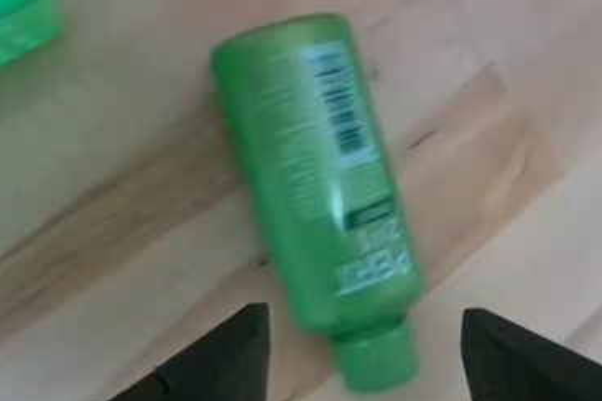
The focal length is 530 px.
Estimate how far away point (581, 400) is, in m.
0.067
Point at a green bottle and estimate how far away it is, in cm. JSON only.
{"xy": [293, 89], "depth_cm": 12.6}
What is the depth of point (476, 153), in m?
0.157
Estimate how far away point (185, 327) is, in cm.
14.0
